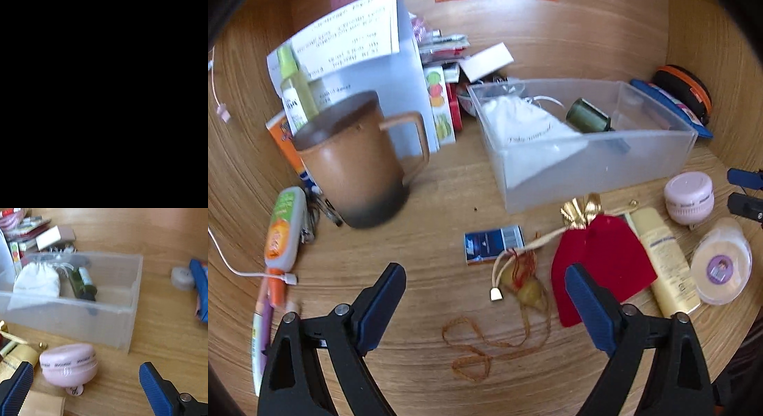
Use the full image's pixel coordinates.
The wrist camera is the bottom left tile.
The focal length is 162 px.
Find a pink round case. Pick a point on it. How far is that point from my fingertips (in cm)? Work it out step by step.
Where the fingertips would meet: pixel (86, 368), depth ≈ 12.9 cm
Pink round case: pixel (68, 365), depth ≈ 14.6 cm
Ahead = object depth − fingertip depth = 14.6 − 12.9 = 1.7 cm
Right of the fingertips ≈ -1.6 cm
Down from the fingertips ≈ 0.2 cm
Straight-line distance = √(ahead² + right² + down²) = √(1.7² + (-1.6)² + 0.2²) = 2.3 cm
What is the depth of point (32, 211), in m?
0.36
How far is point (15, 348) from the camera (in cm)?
21.1
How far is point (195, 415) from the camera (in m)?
0.05
